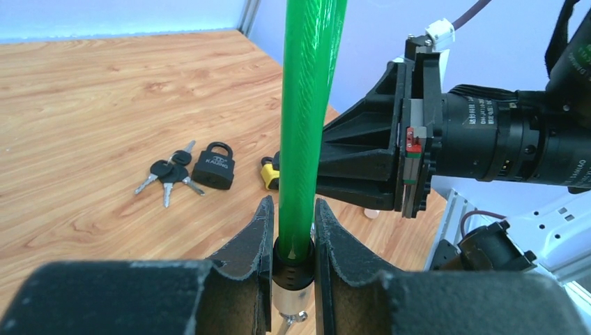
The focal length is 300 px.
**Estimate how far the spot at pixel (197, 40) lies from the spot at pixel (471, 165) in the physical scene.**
Roughly 68.6 centimetres.

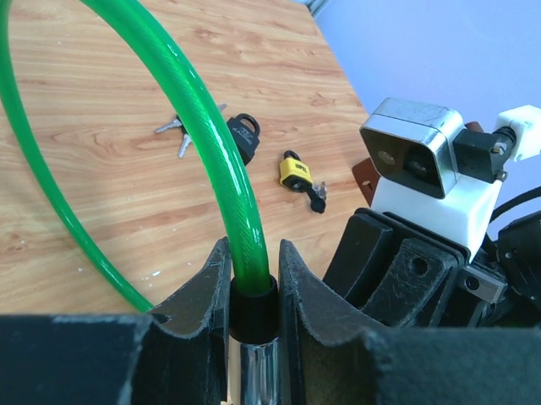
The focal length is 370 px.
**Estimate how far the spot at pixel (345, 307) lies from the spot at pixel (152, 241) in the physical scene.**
Roughly 32.0 centimetres.

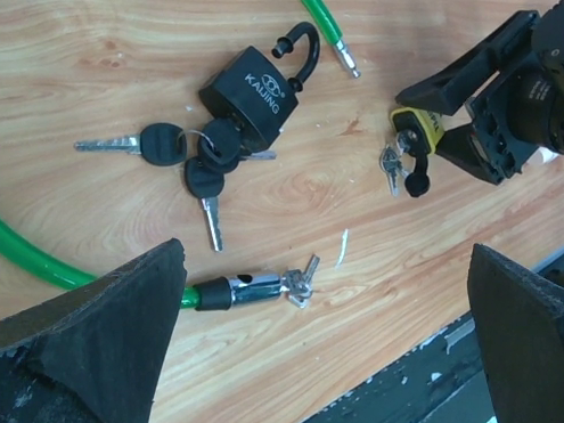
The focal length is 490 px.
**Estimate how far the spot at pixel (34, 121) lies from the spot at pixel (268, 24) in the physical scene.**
Roughly 17.5 centimetres.

